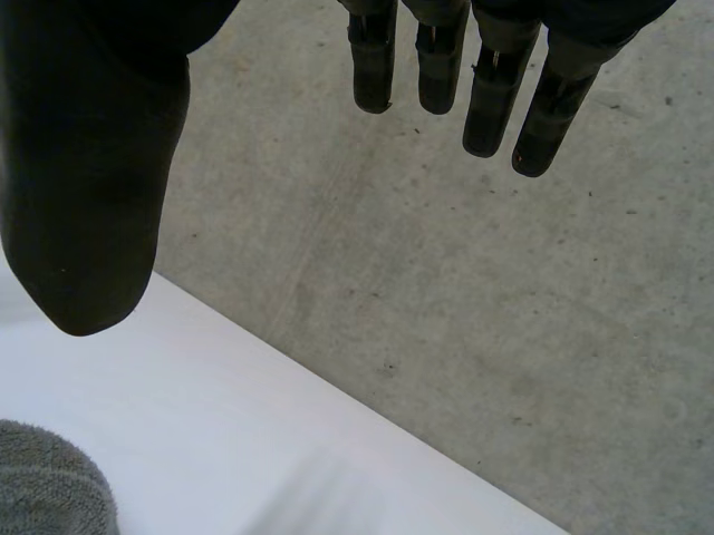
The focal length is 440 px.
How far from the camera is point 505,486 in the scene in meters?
0.66

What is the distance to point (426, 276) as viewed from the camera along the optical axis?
683 millimetres

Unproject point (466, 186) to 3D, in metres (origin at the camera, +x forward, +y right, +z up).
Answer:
(0.661, 0.171, 0.116)

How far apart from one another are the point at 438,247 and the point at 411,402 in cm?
24.9

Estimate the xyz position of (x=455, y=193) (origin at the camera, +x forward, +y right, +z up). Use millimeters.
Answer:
(666, 155, 107)

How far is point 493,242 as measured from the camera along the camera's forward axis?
25.69 inches

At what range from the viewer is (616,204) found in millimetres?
603

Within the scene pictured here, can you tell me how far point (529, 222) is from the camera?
0.64 metres

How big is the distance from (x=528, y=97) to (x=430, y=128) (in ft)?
0.48

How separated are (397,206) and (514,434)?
0.39m

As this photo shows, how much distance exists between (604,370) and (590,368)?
1.7cm

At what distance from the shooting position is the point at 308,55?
2.377ft

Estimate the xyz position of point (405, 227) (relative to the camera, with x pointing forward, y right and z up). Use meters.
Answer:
(0.690, 0.082, 0.056)

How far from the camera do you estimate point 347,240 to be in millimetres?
718

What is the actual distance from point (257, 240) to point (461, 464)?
19.38 inches

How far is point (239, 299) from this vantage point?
778 mm

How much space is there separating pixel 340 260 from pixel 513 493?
1.456ft

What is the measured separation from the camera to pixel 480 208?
0.66m
